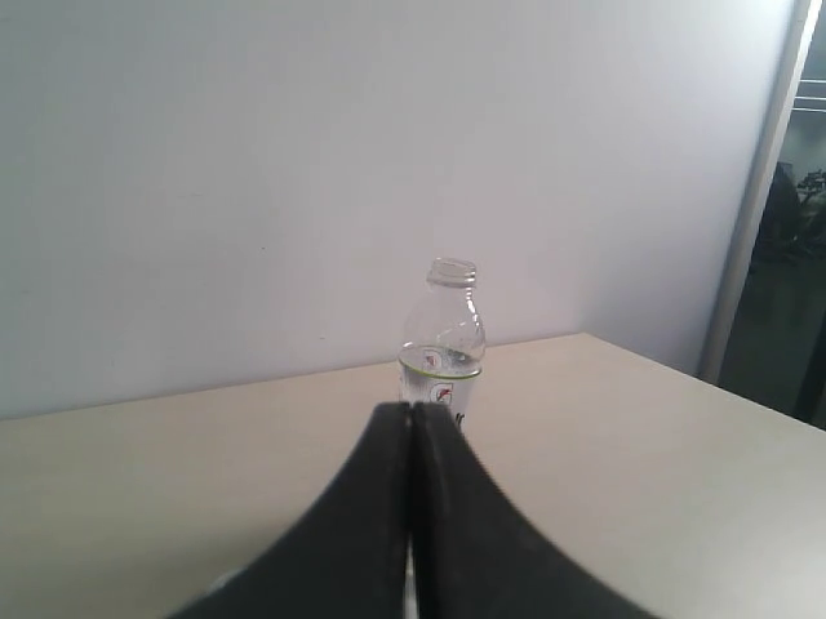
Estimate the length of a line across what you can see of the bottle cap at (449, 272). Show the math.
Real span ≈ 3.6 cm
Endpoints: (430, 272), (475, 272)
Span in pixels = 475 - 430 = 45 px
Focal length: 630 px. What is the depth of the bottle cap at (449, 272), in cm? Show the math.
Distance = focal length · real span / span in pixels = 630 · 3.6 / 45 = 50.4 cm
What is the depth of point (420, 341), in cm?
51.1
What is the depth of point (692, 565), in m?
0.490
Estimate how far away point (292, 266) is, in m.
0.733
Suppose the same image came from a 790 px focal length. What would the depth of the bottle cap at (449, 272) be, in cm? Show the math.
Distance = focal length · real span / span in pixels = 790 · 3.6 / 45 = 63.2 cm
